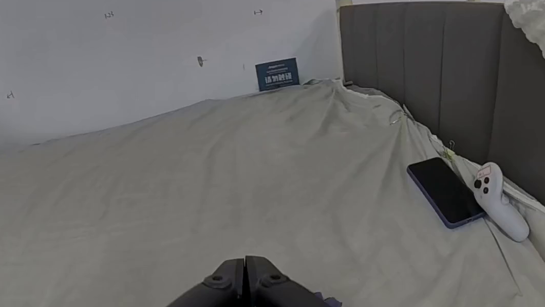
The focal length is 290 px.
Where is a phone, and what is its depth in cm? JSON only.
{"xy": [440, 183], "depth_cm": 43.1}
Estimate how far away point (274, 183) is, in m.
0.55
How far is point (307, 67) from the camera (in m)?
1.22
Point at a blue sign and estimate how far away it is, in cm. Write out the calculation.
Position in the image: (272, 74)
Opposite edges: (257, 77), (297, 71)
Span in pixels = √((297 - 257)² + (77 - 71)²) = 40 px
True span ≈ 17.5 cm
Depth = focal length · true span / span in pixels = 290 · 17.5 / 40 = 126.9 cm
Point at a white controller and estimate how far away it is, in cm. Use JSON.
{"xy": [488, 186], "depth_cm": 33.7}
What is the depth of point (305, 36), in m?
1.17
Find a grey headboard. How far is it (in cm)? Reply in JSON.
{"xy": [457, 66], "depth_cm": 46.3}
